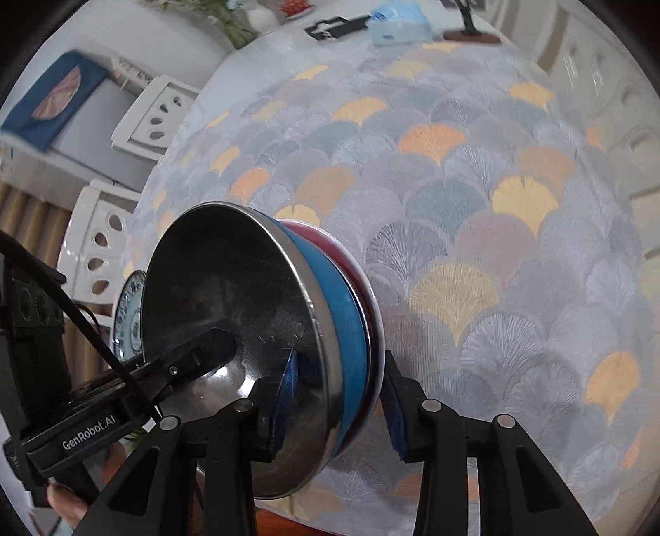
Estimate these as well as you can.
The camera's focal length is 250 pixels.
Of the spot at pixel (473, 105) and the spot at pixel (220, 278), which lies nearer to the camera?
the spot at pixel (220, 278)
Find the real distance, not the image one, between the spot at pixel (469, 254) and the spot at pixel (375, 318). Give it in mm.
90mm
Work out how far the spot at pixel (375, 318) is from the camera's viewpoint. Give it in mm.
102mm
